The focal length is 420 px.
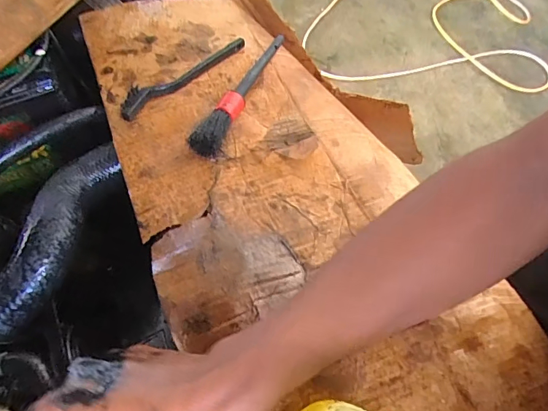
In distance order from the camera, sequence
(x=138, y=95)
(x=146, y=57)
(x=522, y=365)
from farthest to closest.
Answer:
1. (x=146, y=57)
2. (x=138, y=95)
3. (x=522, y=365)

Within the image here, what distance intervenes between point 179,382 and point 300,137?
26.5 cm

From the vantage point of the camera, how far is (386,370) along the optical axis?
0.319 meters

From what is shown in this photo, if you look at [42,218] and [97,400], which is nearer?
[97,400]

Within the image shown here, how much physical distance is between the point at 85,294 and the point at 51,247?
375 millimetres

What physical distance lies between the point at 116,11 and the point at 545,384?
1.943 ft

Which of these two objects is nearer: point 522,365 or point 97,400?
point 97,400

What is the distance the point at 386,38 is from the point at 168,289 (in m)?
1.919

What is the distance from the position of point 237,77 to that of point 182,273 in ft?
0.829

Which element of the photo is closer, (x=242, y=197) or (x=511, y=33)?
(x=242, y=197)

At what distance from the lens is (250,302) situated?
12.85 inches

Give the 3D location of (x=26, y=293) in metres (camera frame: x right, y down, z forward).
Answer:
(-0.200, 0.071, 0.341)

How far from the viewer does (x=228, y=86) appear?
18.59 inches

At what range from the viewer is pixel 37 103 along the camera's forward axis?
1.571 feet

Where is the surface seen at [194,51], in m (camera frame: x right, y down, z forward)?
(-0.093, -0.180, 0.492)

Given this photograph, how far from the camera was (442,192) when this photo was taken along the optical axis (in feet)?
0.963

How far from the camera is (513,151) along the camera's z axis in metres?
0.281

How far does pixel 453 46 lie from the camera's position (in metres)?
2.022

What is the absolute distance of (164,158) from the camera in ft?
1.356

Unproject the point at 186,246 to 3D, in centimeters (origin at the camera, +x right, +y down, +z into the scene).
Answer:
(-7.3, 3.4, 35.0)

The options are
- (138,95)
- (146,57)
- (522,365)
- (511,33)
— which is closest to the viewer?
(522,365)

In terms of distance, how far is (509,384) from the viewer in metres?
0.322

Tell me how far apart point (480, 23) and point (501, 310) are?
2.178m
